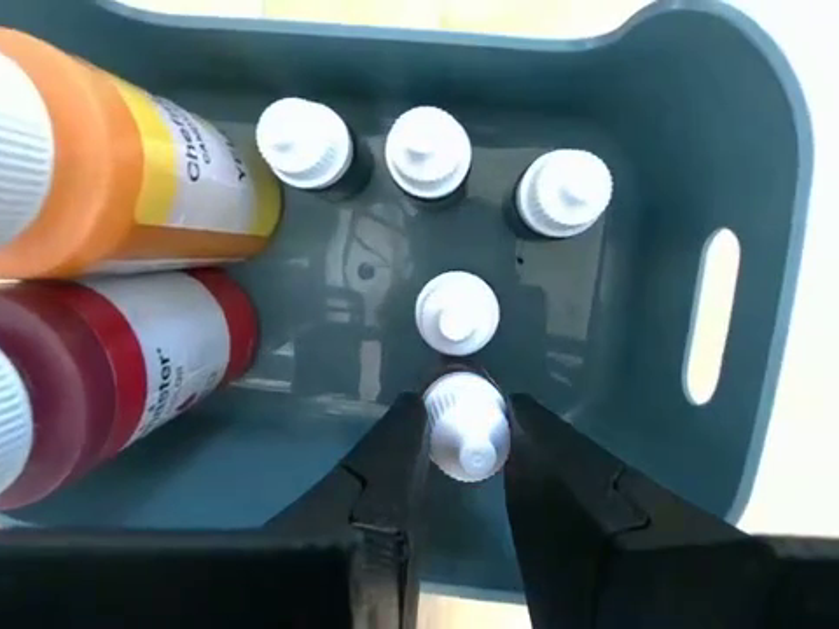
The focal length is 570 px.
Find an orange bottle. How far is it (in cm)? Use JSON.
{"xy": [83, 182], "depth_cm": 7.6}
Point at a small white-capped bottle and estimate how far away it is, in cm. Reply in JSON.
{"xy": [464, 400], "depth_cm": 10.2}
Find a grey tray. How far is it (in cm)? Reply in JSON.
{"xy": [670, 95], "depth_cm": 10.7}
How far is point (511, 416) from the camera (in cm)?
9.7
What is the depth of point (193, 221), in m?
0.105
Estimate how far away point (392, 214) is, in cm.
14.9
